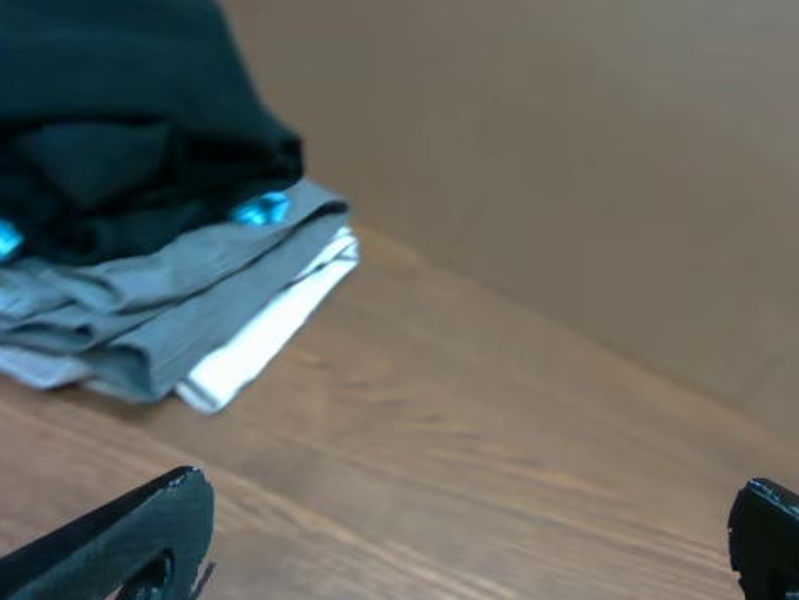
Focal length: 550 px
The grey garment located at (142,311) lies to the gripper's left.
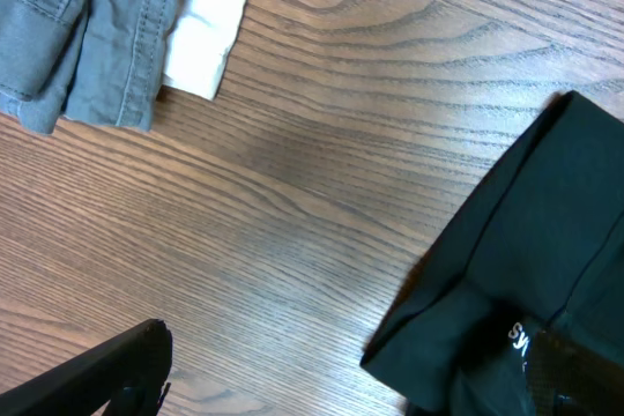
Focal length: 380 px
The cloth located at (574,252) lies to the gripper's right.
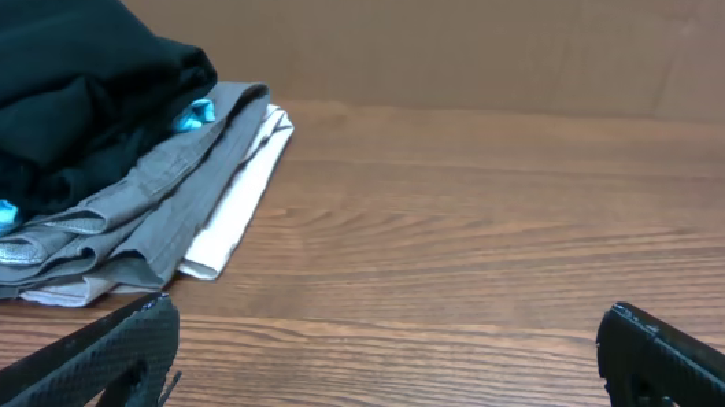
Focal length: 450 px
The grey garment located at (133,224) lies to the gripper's left.
